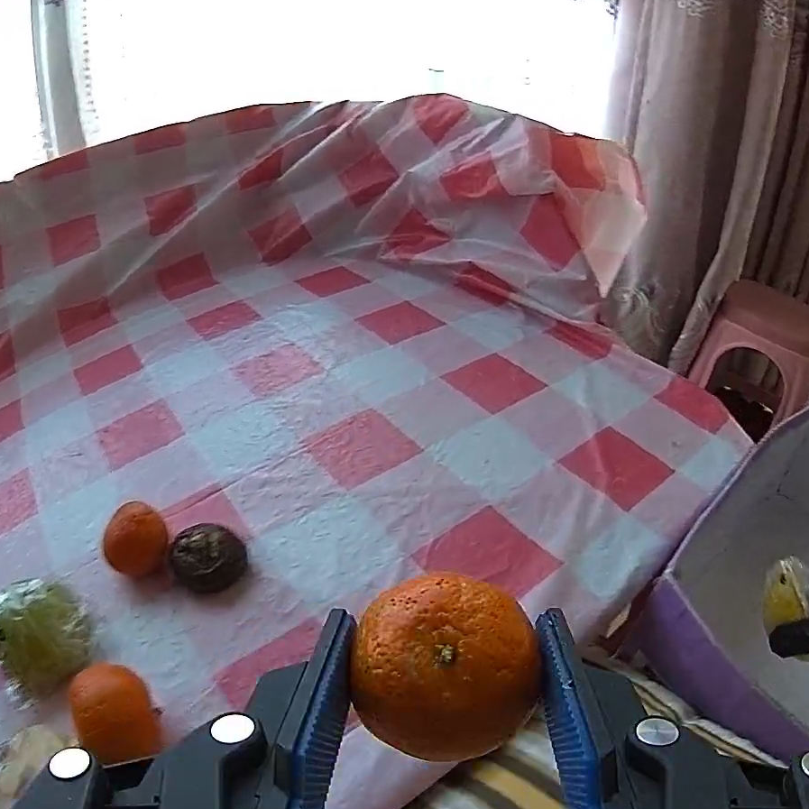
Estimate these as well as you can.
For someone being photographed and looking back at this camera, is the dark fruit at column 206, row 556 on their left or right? right
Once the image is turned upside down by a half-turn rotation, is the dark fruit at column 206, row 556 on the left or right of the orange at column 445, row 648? right
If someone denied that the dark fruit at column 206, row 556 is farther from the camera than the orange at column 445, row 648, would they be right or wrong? wrong
